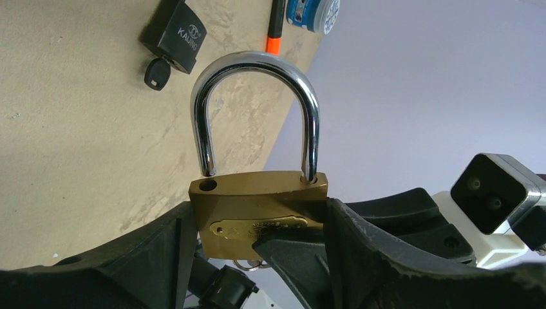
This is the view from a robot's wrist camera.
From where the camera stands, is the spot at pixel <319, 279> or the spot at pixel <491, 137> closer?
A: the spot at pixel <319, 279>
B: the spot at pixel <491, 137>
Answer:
A
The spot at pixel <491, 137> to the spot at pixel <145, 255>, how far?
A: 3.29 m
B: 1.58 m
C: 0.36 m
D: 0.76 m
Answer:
D
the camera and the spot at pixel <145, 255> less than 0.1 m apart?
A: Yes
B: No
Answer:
A
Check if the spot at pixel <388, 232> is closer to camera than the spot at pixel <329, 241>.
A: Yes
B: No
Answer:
B
